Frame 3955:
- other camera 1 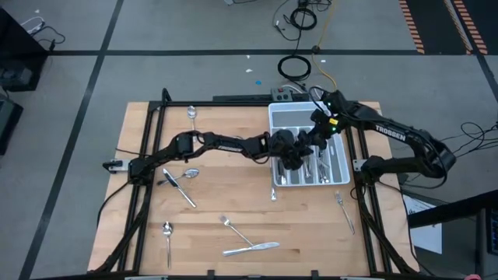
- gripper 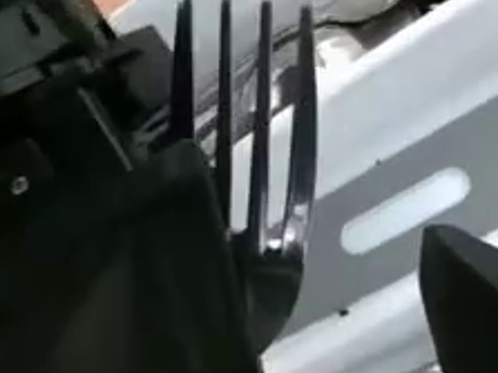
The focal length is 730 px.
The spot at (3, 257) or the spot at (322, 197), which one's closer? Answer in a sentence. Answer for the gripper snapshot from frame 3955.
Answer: The nearer one is the spot at (3, 257).
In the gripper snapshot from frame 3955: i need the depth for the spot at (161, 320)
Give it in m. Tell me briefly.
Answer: Depth: 0.120 meters.
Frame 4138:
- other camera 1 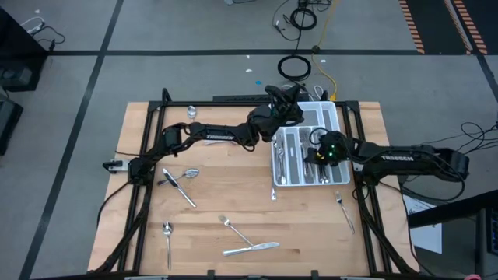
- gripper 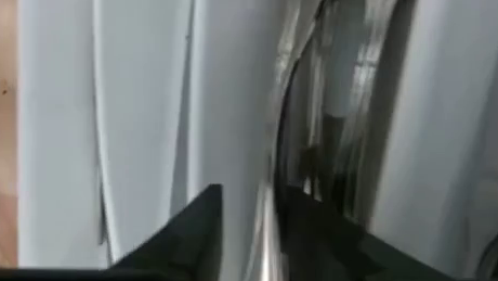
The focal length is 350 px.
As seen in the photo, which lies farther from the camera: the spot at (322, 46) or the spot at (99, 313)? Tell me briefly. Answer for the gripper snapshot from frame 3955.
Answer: Looks like the spot at (322, 46).
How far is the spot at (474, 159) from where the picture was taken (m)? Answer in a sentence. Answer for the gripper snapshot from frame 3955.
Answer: The depth is 0.216 meters.
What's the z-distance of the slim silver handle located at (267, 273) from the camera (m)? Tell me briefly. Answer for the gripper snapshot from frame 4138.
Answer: Roughly 0.120 meters.
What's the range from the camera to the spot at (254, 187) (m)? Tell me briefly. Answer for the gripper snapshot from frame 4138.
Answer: Close to 0.112 meters.
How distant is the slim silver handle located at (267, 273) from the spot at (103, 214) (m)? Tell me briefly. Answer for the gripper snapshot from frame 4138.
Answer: About 0.123 meters apart.
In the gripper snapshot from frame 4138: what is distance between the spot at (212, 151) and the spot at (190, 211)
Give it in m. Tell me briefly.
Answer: Straight line: 0.029 meters.
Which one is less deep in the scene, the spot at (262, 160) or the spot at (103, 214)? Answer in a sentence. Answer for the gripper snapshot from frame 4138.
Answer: The closer one is the spot at (262, 160).
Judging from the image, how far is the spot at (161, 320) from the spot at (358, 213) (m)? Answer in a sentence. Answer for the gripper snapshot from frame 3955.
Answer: They're about 0.118 meters apart.
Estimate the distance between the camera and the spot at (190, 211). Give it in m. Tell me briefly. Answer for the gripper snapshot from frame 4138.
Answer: About 0.083 meters from the camera.
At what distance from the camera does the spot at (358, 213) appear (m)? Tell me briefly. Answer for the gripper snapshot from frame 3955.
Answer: Depth: 0.228 meters.
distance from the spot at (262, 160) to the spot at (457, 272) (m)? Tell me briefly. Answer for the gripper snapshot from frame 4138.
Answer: ~0.055 meters
